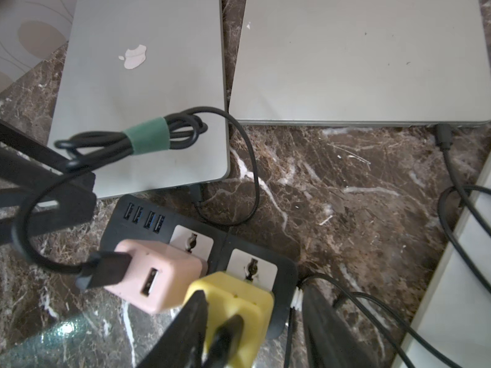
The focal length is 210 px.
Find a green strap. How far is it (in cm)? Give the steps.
Position in the image: (147, 135)
Endpoints: (131, 143), (169, 131)
Size in pixels = √((169 − 131)² + (143 − 131)²) = 40 px
True size ≈ 1.9 cm
Distance = focal length × true size ÷ size in pixels = 210 × 1.9 ÷ 40 = 10.0 cm
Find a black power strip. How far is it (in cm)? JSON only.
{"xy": [139, 220], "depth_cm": 16.8}
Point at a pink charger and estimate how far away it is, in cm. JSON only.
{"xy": [163, 269], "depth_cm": 10.7}
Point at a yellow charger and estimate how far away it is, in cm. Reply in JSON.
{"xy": [233, 296], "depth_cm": 10.2}
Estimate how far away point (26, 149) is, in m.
0.144
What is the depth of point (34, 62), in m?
0.345
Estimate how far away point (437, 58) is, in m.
0.171
